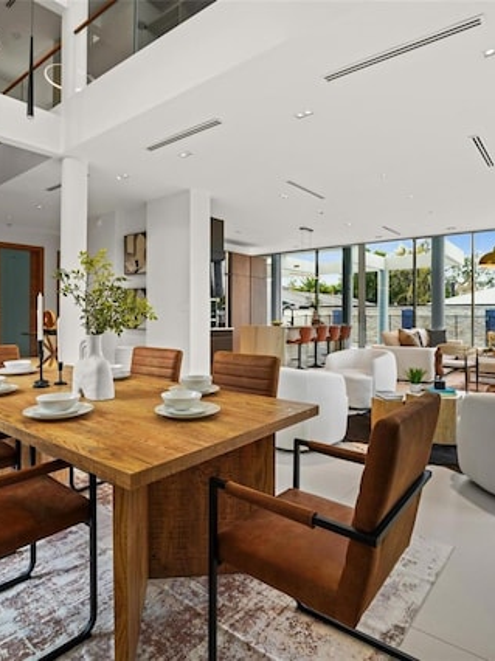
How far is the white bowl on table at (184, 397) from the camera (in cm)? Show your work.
Edge pixels: (161, 397), (201, 399)
Actual size ≈ 15.8 cm
Size in pixels = √((201 − 161)² + (399 − 397)²) = 40 px
Focal length ≈ 440 px
Depth = focal length × actual size ÷ size in pixels = 440 × 15.8 ÷ 40 = 173.8 cm
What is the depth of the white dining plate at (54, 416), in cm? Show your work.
Edge pixels: (22, 413), (94, 409)
Actual size ≈ 26.9 cm
Size in pixels = √((94 − 22)² + (413 − 409)²) = 72 px
Depth = focal length × actual size ÷ size in pixels = 440 × 26.9 ÷ 72 = 164.4 cm
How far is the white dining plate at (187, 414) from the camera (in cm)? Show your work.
Edge pixels: (155, 413), (220, 409)
Actual size ≈ 25.2 cm
Size in pixels = √((220 − 155)² + (413 − 409)²) = 65 px
Depth = focal length × actual size ÷ size in pixels = 440 × 25.2 ÷ 65 = 170.6 cm
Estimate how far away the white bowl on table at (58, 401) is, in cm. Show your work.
Edge pixels: (36, 404), (79, 400)
Actual size ≈ 16.4 cm
Size in pixels = √((79 − 36)² + (404 − 400)²) = 43 px
Depth = focal length × actual size ÷ size in pixels = 440 × 16.4 ÷ 43 = 167.8 cm
